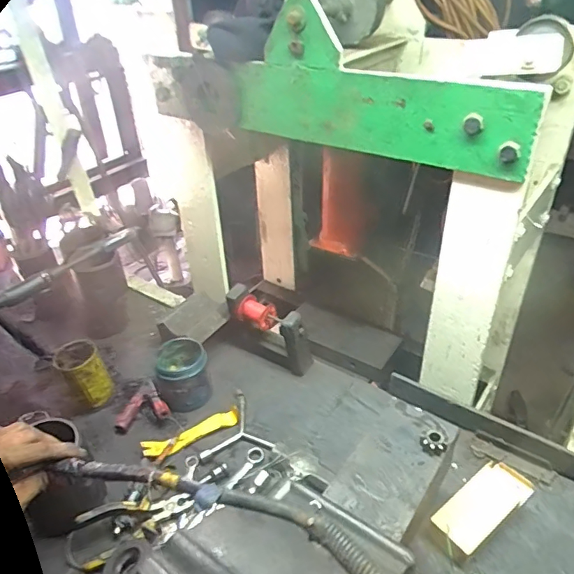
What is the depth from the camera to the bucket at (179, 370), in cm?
87.5
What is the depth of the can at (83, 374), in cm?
87.0
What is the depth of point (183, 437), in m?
0.81
